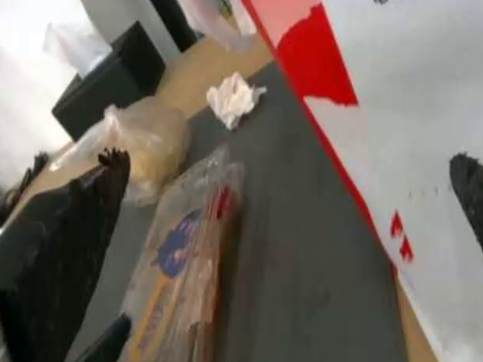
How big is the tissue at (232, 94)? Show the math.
Physical size ≈ 5.0 cm
Edge pixels: (221, 82), (250, 112)
Size in the image = √((250 − 221)² + (112 − 82)²) = 42 px
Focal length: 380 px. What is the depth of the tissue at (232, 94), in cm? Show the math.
Depth = focal length × physical size / size in the image = 380 × 5.0 / 42 = 45.2 cm
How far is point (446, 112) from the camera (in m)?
0.130
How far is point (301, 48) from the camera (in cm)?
14.5
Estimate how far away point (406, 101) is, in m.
0.134
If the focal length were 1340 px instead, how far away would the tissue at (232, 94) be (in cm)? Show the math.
Depth = focal length × physical size / size in the image = 1340 × 5.0 / 42 = 159.5 cm
